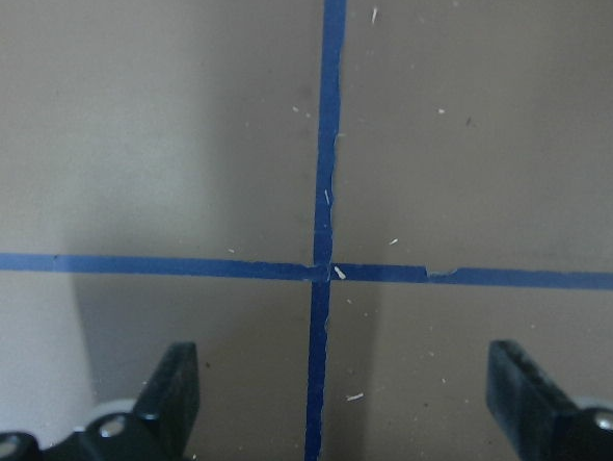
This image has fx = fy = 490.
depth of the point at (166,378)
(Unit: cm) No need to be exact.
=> 12cm from the camera.
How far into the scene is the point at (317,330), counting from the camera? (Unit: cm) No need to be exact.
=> Maybe 27cm.
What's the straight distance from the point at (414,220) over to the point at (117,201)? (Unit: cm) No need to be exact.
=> Roughly 15cm in a straight line.
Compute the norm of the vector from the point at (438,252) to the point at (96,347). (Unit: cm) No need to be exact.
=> 20cm or so.
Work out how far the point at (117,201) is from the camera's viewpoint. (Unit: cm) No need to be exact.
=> I'd say 25cm.
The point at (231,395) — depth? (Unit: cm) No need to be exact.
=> Maybe 28cm.
